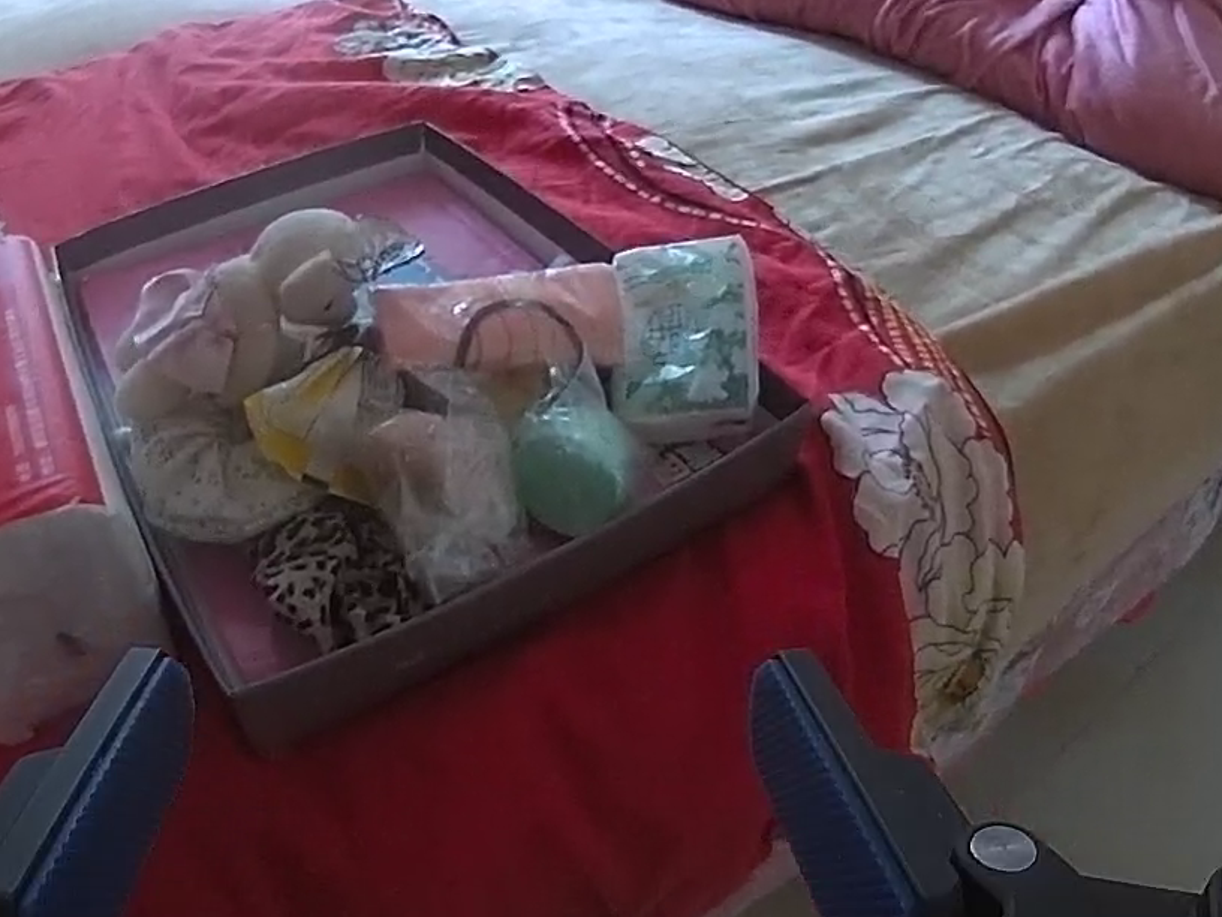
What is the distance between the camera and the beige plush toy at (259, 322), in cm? About 30.9 cm.
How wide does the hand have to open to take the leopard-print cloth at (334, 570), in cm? 4.4 cm or so.
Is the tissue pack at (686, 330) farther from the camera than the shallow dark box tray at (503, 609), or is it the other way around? the tissue pack
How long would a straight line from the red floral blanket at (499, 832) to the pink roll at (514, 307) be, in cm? About 17.6 cm apart.
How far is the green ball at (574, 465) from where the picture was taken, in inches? 11.4 in or so.
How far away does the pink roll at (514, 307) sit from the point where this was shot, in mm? About 324 mm from the camera.
